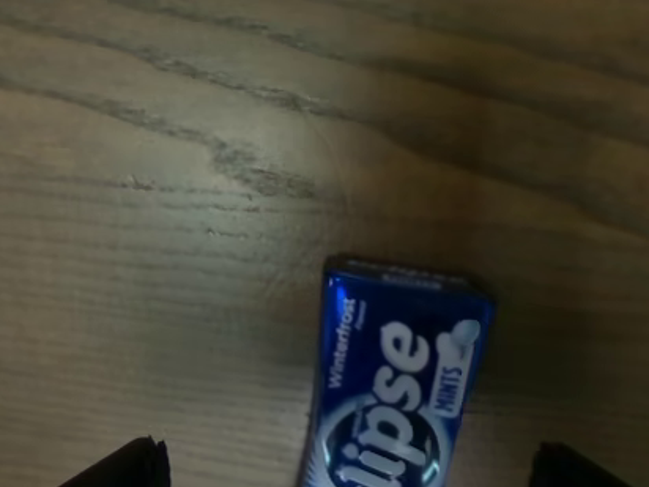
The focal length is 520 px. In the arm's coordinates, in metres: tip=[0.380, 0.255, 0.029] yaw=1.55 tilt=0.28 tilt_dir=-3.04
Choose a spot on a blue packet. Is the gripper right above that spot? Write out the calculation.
Blue packet: at (399, 408)
Going straight down, the gripper lands at: (361, 409)
Gap right in the picture ≈ 0.008 m
Gap up in the picture ≈ 0.001 m
Picture right, in the arm's axes = (cos(yaw), sin(yaw)) = (cos(1.55), sin(1.55)) = (0.021, 1.000)
Picture up, in the arm's axes = (-sin(yaw), cos(yaw)) = (-1.000, 0.021)
Move = gap right × picture right + gap up × picture up = 0.008 × (0.021, 1.000) + 0.001 × (-1.000, 0.021) = (-0.001, 0.008) m
Goal = tip + move = (0.380, 0.255) + (-0.001, 0.008) = (0.379, 0.263) m
Distance to move = √((-0.001)² + 0.008²) = 0.008 m
Lined up (within 0.02 m)? 0.008 < 0.02, so yes
